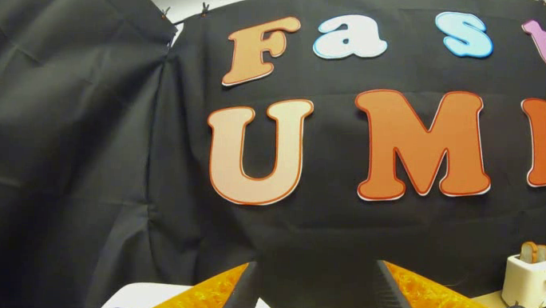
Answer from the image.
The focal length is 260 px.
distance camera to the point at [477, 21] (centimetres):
48.9
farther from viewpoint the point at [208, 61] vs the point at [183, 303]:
point at [208, 61]
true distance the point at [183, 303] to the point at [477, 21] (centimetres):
93.6
